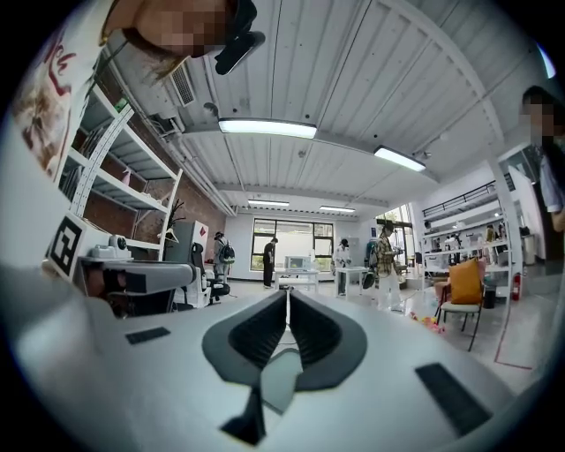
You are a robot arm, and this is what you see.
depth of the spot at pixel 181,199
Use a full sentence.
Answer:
Measured from the camera, the spot at pixel 181,199 is 2.362 m away.
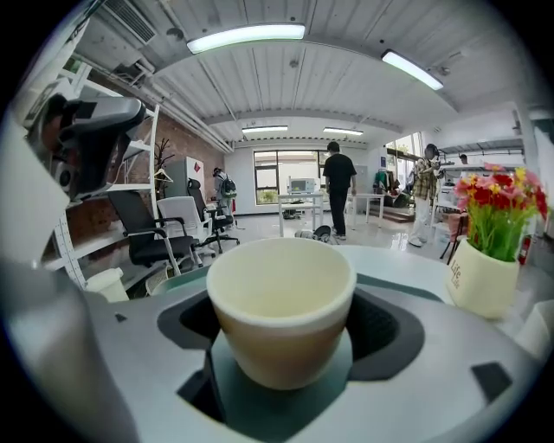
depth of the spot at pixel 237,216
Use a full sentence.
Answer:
Measured from the camera, the spot at pixel 237,216 is 4.913 m away.
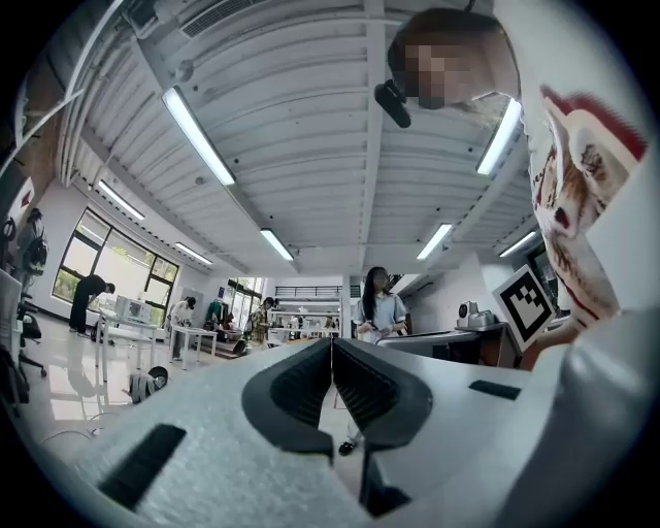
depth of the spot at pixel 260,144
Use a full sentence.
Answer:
Measured from the camera, the spot at pixel 260,144 is 1.502 m away.
